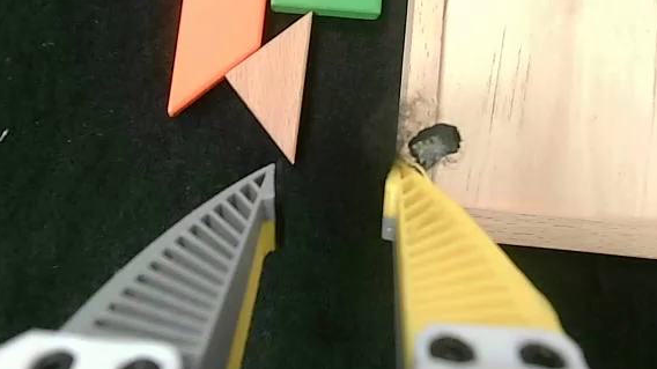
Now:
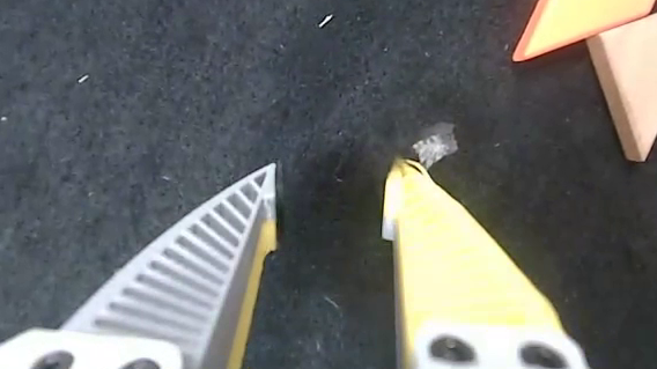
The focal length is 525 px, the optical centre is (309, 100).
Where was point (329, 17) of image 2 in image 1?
[5, 132]
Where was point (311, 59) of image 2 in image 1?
[2, 173]
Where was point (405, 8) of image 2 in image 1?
[72, 102]
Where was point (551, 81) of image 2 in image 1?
[213, 121]
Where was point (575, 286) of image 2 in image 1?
[288, 282]
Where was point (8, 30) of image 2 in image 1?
out of view
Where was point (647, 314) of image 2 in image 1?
[354, 282]
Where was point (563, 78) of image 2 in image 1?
[222, 115]
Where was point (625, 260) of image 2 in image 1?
[320, 245]
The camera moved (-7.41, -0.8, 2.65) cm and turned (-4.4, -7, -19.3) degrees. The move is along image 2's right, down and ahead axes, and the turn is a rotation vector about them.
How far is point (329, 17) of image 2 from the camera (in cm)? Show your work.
Match in image 1: (5, 132)
Lens distortion: small
With the camera's turn undone = (5, 132) rotated by (4.4, 7, 19.3) degrees = (96, 5)
Shift in x = 96 - 329 = -233 px
Pixels from centre = 96 - 309 = -213 px
Depth = (focal length * move right - pixels from centre * move ahead) / shift = (525 * (-7.41) - (-213) * 2.65) / (-233) = (-3890.25 - (-564.45)) / (-233) = -3325.8 / (-233) = 14.3 cm
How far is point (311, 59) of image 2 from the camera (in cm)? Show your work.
Match in image 1: (2, 173)
Lens distortion: small
With the camera's turn undone = (2, 173) rotated by (4.4, 7, 19.3) degrees = (82, 41)
Shift in x = 82 - 311 = -229 px
Pixels from centre = 82 - 309 = -227 px
Depth = (focal length * move right - pixels from centre * move ahead) / shift = (525 * (-7.41) - (-227) * 2.65) / (-229) = (-3890.25 - (-601.55)) / (-229) = -3288.7 / (-229) = 14.4 cm
